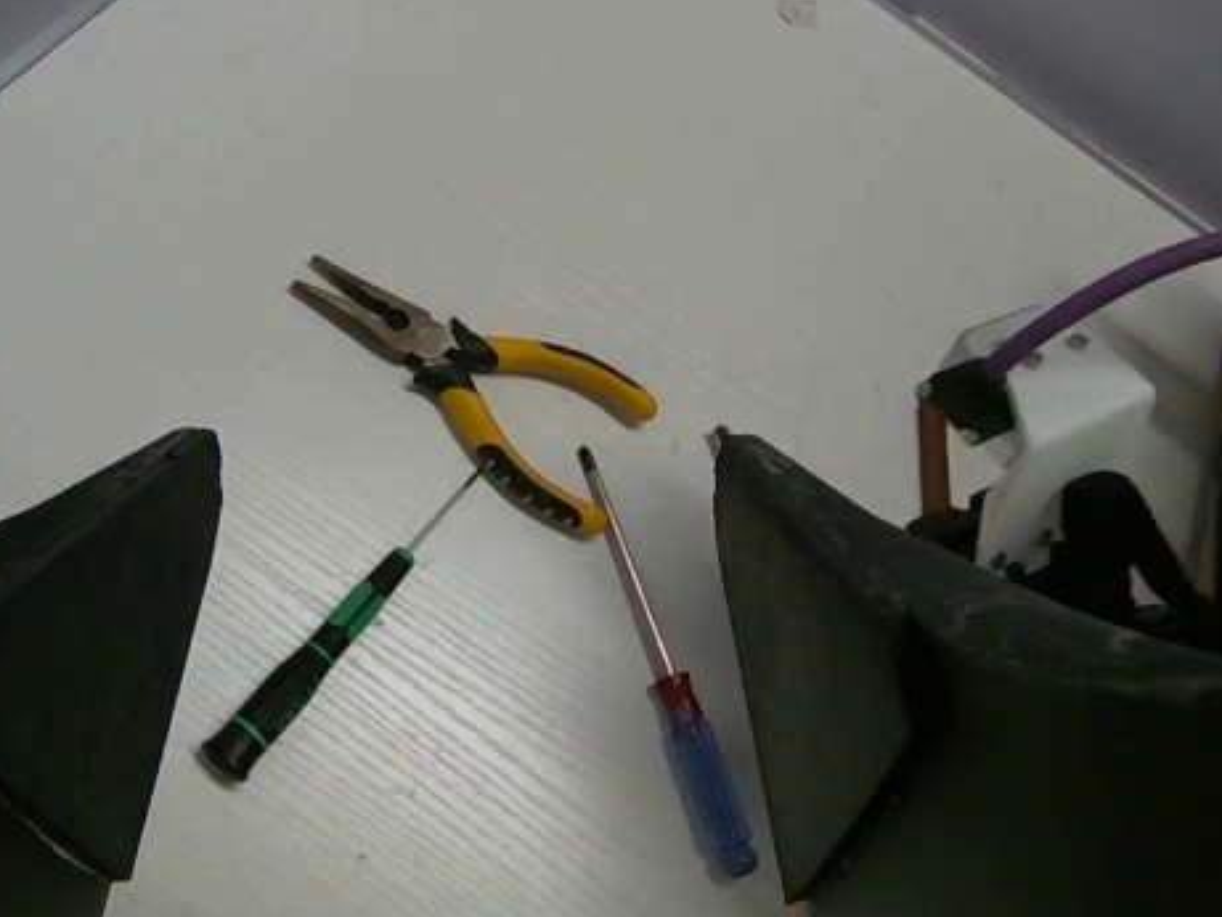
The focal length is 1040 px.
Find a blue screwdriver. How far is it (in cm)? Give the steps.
Position in the image: (679, 711)
Opposite edges: (577, 459), (744, 875)
Span in pixels = √((744 - 577)² + (875 - 459)²) = 448 px
Actual span ≈ 16.8 cm
Depth = focal length × actual span / span in pixels = 1040 × 16.8 / 448 = 39.0 cm
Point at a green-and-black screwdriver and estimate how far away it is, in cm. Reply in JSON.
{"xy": [311, 661], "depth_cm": 36.3}
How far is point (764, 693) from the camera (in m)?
0.120
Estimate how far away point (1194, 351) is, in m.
0.596
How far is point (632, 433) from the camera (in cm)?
45.5
